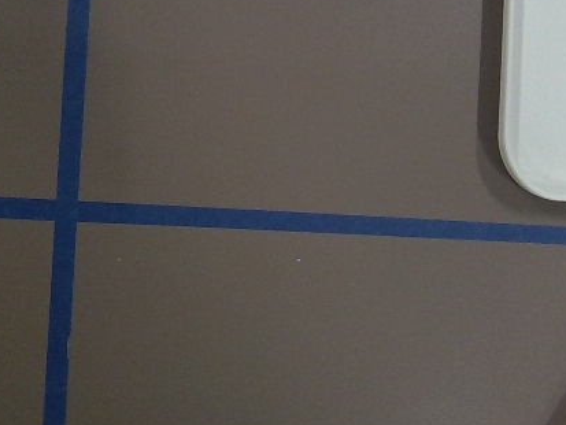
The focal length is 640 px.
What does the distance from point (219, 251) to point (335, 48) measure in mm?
118

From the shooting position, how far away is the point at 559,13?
1.109 feet

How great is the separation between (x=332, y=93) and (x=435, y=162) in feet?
0.213

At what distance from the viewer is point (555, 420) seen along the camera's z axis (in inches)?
13.44

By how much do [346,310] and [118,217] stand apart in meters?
0.122

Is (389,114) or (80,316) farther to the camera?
(389,114)

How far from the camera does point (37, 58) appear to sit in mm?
304

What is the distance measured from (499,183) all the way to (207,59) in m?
0.166

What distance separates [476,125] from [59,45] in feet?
0.700

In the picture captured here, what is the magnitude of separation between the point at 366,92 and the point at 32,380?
214 millimetres

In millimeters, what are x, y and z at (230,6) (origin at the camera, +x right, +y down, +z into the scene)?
(-26, -103, 317)

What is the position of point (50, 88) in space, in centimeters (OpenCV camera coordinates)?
(-11.0, -5.9, 30.5)

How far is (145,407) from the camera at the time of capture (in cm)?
31.1

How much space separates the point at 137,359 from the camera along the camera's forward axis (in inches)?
12.24

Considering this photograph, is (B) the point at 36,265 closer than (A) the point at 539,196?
Yes

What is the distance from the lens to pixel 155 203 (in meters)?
0.312

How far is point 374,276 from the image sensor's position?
12.89 inches

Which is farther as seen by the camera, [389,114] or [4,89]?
[389,114]

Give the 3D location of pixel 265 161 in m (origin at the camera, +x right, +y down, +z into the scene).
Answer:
(-0.009, -0.026, 0.320)

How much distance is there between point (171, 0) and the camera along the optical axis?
0.313 metres

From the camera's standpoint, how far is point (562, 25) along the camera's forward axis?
338mm
